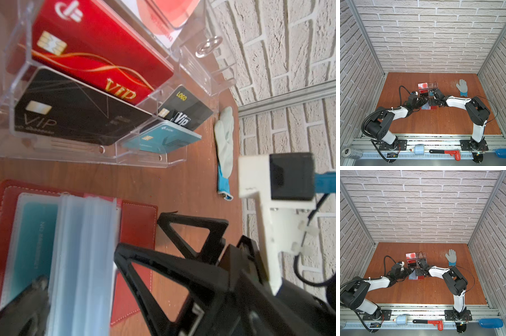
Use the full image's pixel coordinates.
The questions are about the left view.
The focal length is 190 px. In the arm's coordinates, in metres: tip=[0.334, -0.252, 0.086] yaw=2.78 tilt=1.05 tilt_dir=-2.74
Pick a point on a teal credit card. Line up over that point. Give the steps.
Teal credit card: pixel (36, 233)
Going straight down, the gripper lands at: (63, 261)
Gap right in the image ~ -0.021 m
Gap up in the image ~ 0.022 m
Image right, in the arm's axes = (cos(yaw), sin(yaw)) = (cos(2.78), sin(2.78)) = (-0.935, 0.354)
Image up, in the arm's axes = (-sin(yaw), cos(yaw)) = (-0.354, -0.935)
Move = gap right * image right + gap up * image up = -0.021 * (-0.935, 0.354) + 0.022 * (-0.354, -0.935) = (0.012, -0.028) m
Goal = tip + move = (0.334, -0.252) + (0.012, -0.028) = (0.346, -0.280) m
Length of the move = sqrt(0.012**2 + (-0.028)**2) = 0.030 m
Lined up to begin with (within 0.02 m)? 0.030 >= 0.02, so no
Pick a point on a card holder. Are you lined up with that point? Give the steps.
Card holder: pixel (138, 221)
Going straight down, the gripper lands at: (63, 261)
Gap right in the image ~ 0.086 m
Gap up in the image ~ 0.023 m
Image right, in the arm's axes = (cos(yaw), sin(yaw)) = (cos(2.78), sin(2.78)) = (-0.935, 0.354)
Image up, in the arm's axes = (-sin(yaw), cos(yaw)) = (-0.354, -0.935)
Move = gap right * image right + gap up * image up = 0.086 * (-0.935, 0.354) + 0.023 * (-0.354, -0.935) = (-0.089, 0.009) m
Goal = tip + move = (0.334, -0.252) + (-0.089, 0.009) = (0.245, -0.243) m
Length of the move = sqrt((-0.089)**2 + 0.009**2) = 0.089 m
Lined up (within 0.02 m)? 0.089 >= 0.02, so no
